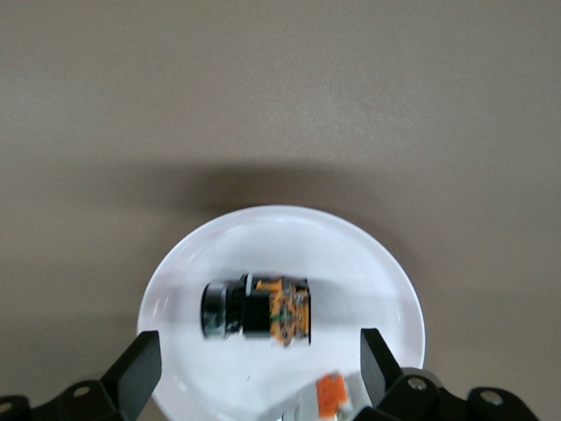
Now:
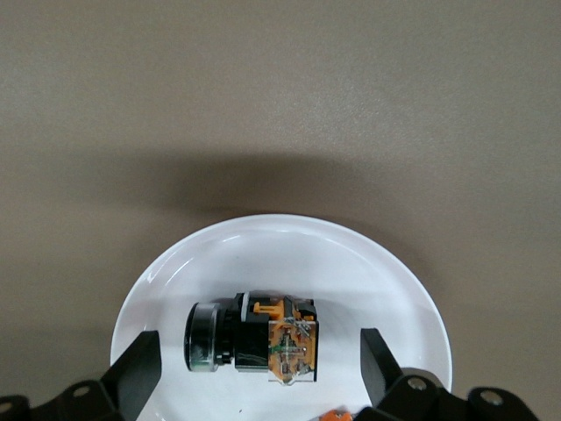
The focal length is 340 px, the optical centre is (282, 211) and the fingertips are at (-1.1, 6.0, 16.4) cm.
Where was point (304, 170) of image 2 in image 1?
[296, 171]
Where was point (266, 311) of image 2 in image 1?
[267, 287]
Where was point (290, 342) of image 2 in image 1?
[288, 311]
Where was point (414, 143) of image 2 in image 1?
[385, 143]
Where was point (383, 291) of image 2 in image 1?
[368, 272]
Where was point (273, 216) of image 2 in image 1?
[272, 207]
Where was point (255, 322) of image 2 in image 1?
[257, 296]
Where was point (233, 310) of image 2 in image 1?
[239, 287]
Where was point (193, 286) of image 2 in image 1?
[205, 270]
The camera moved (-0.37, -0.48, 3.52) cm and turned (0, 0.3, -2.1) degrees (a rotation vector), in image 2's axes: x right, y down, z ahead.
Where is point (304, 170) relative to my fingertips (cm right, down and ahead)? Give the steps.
Match in image 1: (296, 171)
Lens distortion: small
Corrected for the turn = (296, 171) rotated by (0, -0.3, 2.1) degrees = (296, 172)
Shift in x = 296 − 304 = -8 px, too small to triangulate
Depth by eye ≈ 18.3 cm
Right of the camera = (x − centre x) × depth ÷ focal length = (304 − 282) × 18.3 ÷ 340 = 1.2 cm
Down from the camera = (y − centre y) × depth ÷ focal length = (170 − 211) × 18.3 ÷ 340 = -2.2 cm
Offset = (right, down, depth) − fingertips = (1.2, -2.2, 18.3) − (-1.1, 6.0, 16.4) = (2.3, -8.2, 1.9) cm
Between the fingers? no
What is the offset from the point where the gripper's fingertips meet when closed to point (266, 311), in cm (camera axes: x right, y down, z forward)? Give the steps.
Match in image 1: (267, 287)
Lens distortion: small
Corrected for the turn = (267, 287) rotated by (0, -0.3, 2.1) degrees = (262, 286)
Shift in y = 286 − 311 = -25 px
Pixels from centre = 286 − 211 = 75 px
Depth = (focal length × move down − pixels from centre × move ahead) ÷ shift = (340 × (-0.48) − 75 × 3.52) ÷ (-25) = (-163.2 − 264) ÷ (-25) = -427.2 ÷ (-25) = 17.1 cm
Right of the camera = (x − centre x) × depth ÷ focal length = (266 − 282) × 17.1 ÷ 340 = -0.8 cm
Down from the camera = (y − centre y) × depth ÷ focal length = (311 − 211) × 17.1 ÷ 340 = 5.0 cm
Offset = (right, down, depth) − fingertips = (-0.8, 5.0, 17.1) − (-1.1, 6.0, 16.4) = (0.3, -1.0, 0.7) cm
Between the fingers? maybe
